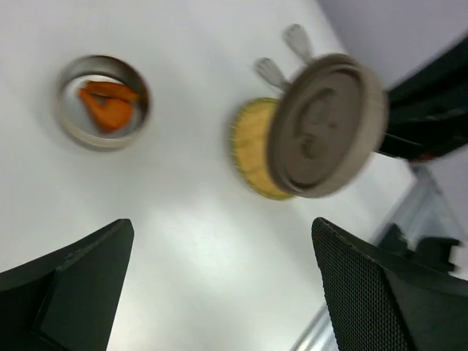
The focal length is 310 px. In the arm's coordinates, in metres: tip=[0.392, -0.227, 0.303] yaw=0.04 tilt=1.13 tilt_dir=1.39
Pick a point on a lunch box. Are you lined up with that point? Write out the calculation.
Lunch box: pixel (95, 142)
Where the gripper would land if lowered vertically: (127, 242)
Gap right in the picture ≈ -0.052 m
Gap up in the picture ≈ 0.115 m
Picture right, in the arm's axes = (cos(yaw), sin(yaw)) = (cos(0.04), sin(0.04)) = (0.999, 0.040)
Picture up, in the arm's axes = (-sin(yaw), cos(yaw)) = (-0.040, 0.999)
Move = gap right · picture right + gap up · picture up = -0.052 · (0.999, 0.040) + 0.115 · (-0.040, 0.999) = (-0.057, 0.113) m
Goal = tip + move = (0.392, -0.227) + (-0.057, 0.113) = (0.335, -0.114) m
Distance to move = √((-0.057)² + 0.113²) = 0.127 m
Lined up (within 0.02 m)? 0.127 ≥ 0.02, so no
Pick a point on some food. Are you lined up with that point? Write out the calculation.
Food: pixel (108, 106)
Where the gripper would land if lowered vertically: (127, 242)
Gap right in the picture ≈ -0.040 m
Gap up in the picture ≈ 0.169 m
Picture right, in the arm's axes = (cos(yaw), sin(yaw)) = (cos(0.04), sin(0.04)) = (0.999, 0.040)
Picture up, in the arm's axes = (-sin(yaw), cos(yaw)) = (-0.040, 0.999)
Move = gap right · picture right + gap up · picture up = -0.040 · (0.999, 0.040) + 0.169 · (-0.040, 0.999) = (-0.047, 0.167) m
Goal = tip + move = (0.392, -0.227) + (-0.047, 0.167) = (0.345, -0.060) m
Distance to move = √((-0.047)² + 0.167²) = 0.173 m
Lined up (within 0.02 m)? 0.173 ≥ 0.02, so no
